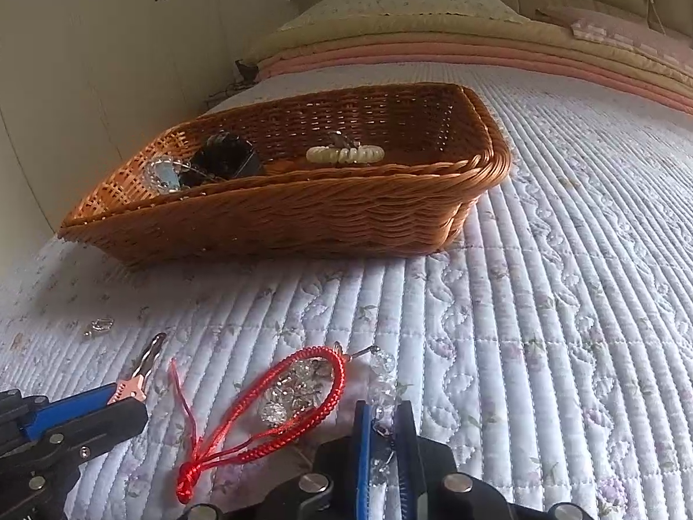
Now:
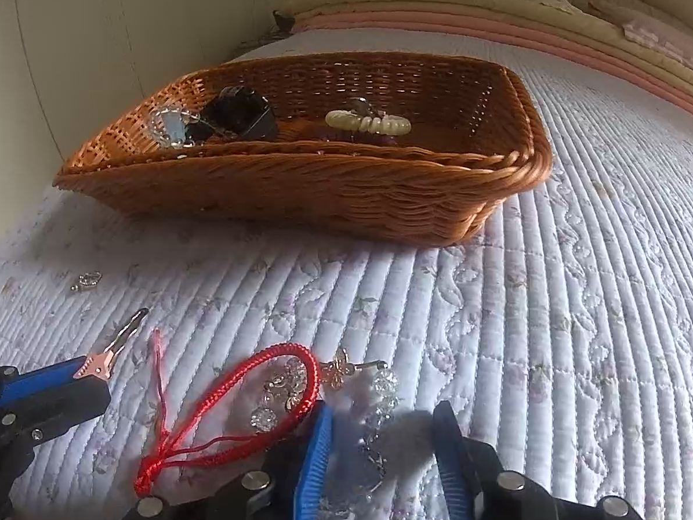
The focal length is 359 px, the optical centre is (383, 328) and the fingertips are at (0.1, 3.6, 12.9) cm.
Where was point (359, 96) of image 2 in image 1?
[334, 131]
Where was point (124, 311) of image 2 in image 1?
[141, 349]
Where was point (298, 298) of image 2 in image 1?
[304, 315]
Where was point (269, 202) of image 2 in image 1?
[265, 233]
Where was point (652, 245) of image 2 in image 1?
[622, 224]
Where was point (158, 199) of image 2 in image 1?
[158, 245]
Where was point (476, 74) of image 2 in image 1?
[437, 96]
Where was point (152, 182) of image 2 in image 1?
[156, 226]
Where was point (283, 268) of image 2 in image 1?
[287, 291]
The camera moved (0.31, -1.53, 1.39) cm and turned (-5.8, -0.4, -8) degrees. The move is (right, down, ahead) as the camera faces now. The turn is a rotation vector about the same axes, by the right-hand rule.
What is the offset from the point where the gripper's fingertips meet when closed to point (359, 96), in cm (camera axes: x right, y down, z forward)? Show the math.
Same point in image 1: (334, 131)
Lens distortion: too large to triangulate
Depth by eye ~ 23.2 cm
Right of the camera ~ -1.9 cm
Down from the camera ~ -17.7 cm
From the fingertips = (right, down, depth) - fingertips = (-1.9, -17.7, 23.2) - (0.1, 3.6, 12.9) = (-2.0, -21.3, 10.3) cm
Is that point where the fingertips would close? no
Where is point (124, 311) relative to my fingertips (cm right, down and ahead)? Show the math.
Same point in image 1: (141, 349)
Lens distortion: large, but it has little effect on this depth
With the camera's turn undone = (141, 349) rotated by (5.8, 0.4, 8) degrees = (146, 279)
Shift in y = 279 - 311 = -32 px
Pixels from centre = 279 - 328 = -49 px
Depth = (focal length * move down - pixels from centre * move ahead) / shift = (359 * (-1.53) - (-49) * 1.39) / (-32) = (-549.27 - (-68.11)) / (-32) = -481.16 / (-32) = 15.0 cm
Right of the camera ~ -13.5 cm
Down from the camera ~ -0.9 cm
From the fingertips = (right, down, depth) - fingertips = (-13.5, -0.9, 15.0) - (0.1, 3.6, 12.9) = (-13.6, -4.5, 2.1) cm
Is that point where the fingertips would close? no
